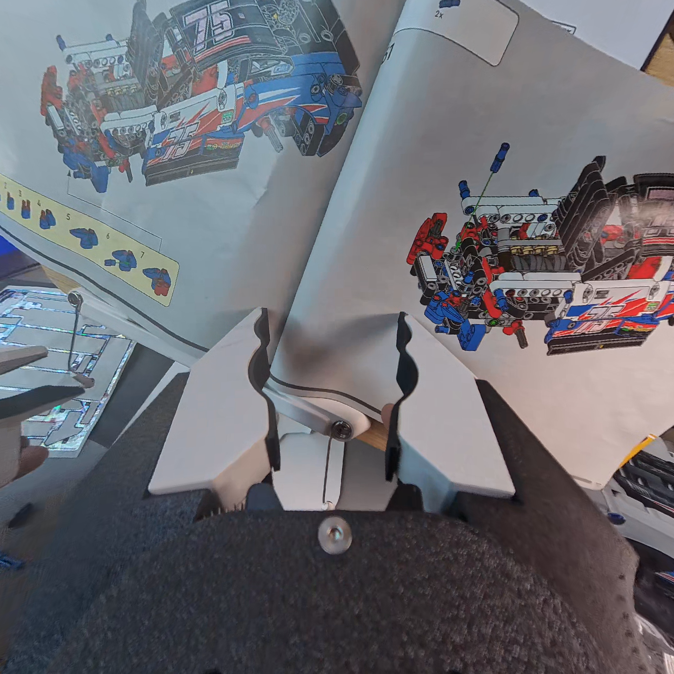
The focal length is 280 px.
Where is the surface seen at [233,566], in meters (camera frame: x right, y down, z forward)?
(-0.017, 0.037, 0.046)

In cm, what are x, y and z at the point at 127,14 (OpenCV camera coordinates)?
(-11.3, -17.4, 15.2)

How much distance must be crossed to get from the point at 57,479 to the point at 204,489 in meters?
0.298

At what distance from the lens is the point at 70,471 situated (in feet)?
0.826

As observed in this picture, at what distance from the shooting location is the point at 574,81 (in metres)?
0.114

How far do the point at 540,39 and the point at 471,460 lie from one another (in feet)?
0.523

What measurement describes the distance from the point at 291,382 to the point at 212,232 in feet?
0.301

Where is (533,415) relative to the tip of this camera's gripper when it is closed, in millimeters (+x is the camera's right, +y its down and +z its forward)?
(107, 57, 2)

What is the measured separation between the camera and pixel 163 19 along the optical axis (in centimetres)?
14.7

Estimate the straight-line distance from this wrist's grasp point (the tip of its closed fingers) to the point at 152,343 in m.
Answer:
0.115

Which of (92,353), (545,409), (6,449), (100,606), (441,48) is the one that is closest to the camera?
(100,606)

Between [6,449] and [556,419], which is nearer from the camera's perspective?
[556,419]

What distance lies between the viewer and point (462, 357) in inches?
5.74

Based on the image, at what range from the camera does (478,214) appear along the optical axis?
0.129 metres

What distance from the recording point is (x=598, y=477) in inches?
6.83

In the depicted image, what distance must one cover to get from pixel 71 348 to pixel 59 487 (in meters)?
0.154

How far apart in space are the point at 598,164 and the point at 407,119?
0.085 metres

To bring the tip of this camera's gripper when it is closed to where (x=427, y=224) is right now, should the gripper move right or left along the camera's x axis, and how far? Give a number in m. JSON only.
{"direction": "right", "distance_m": 0.042}

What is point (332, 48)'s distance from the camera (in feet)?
0.397

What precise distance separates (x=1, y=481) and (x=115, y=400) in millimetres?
129

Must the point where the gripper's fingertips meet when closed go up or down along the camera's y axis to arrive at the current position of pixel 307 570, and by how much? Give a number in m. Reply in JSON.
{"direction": "down", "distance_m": 0.052}

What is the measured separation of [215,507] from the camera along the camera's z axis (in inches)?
2.41

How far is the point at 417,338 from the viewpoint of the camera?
0.109m

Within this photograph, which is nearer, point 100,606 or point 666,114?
point 100,606

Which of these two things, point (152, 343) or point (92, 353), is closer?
point (152, 343)

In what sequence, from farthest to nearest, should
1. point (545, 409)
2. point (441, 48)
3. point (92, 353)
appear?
point (92, 353), point (545, 409), point (441, 48)

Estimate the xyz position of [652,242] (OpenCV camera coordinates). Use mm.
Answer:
(145, -43, 130)
